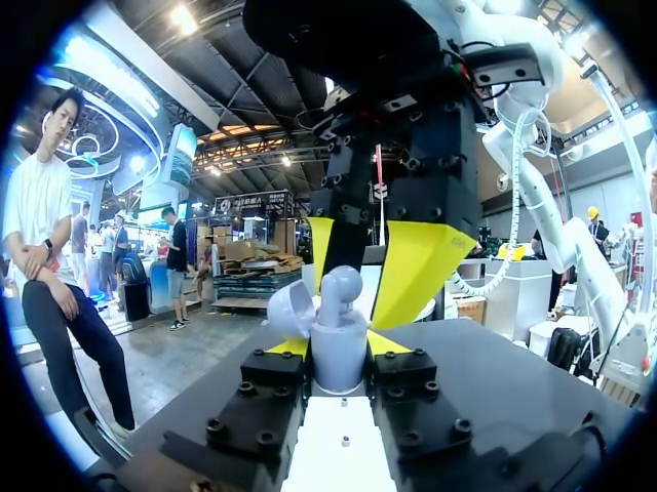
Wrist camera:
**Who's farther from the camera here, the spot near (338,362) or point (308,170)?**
point (308,170)

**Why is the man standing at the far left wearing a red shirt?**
His shirt isn't red; the man at the far left is wearing a white one.

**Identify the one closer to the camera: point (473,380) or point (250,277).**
point (473,380)

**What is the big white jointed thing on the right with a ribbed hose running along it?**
It is a robot arm.

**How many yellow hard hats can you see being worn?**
I can see one yellow hard hat being worn.

